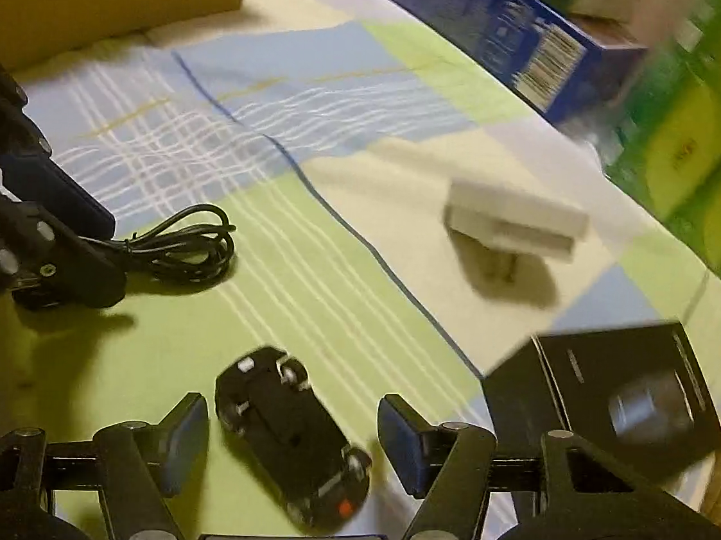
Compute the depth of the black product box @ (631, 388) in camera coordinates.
6.4 inches
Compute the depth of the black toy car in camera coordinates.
5.9 inches
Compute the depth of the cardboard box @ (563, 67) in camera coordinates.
12.9 inches
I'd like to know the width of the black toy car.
1.1 inches
